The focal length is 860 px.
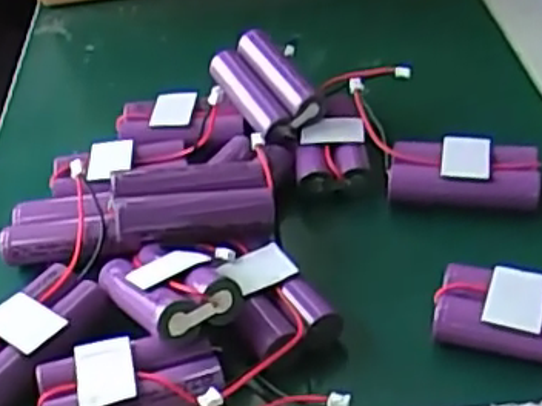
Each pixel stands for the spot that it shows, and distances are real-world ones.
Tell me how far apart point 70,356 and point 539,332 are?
17.2cm

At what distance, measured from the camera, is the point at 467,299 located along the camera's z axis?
328 mm

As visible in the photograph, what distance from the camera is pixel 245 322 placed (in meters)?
0.33

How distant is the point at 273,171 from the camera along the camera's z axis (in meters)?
0.41

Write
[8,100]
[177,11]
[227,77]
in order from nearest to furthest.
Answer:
1. [227,77]
2. [8,100]
3. [177,11]

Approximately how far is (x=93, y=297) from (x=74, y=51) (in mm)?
259

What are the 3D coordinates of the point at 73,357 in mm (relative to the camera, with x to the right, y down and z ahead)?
(-74, 58, 320)

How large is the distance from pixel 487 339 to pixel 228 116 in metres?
0.18

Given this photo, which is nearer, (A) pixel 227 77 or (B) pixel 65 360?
(B) pixel 65 360

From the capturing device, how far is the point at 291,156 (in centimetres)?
41.8

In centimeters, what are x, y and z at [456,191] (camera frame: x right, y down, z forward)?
(8.3, -0.5, 39.0)

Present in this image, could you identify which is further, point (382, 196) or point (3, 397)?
point (382, 196)

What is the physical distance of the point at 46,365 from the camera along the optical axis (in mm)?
320

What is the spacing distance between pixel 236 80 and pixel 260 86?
1.8 centimetres

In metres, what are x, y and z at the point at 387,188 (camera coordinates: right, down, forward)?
(0.053, -0.007, 0.398)

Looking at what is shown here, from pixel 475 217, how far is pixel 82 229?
0.17 m

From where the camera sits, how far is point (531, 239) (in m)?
0.38

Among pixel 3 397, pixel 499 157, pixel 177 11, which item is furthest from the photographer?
pixel 177 11

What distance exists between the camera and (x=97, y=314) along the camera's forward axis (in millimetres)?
344

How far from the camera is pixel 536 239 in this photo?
380mm

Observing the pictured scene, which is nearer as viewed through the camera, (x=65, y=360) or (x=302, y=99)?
(x=65, y=360)

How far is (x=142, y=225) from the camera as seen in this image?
35.0 cm

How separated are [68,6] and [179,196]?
0.963 ft
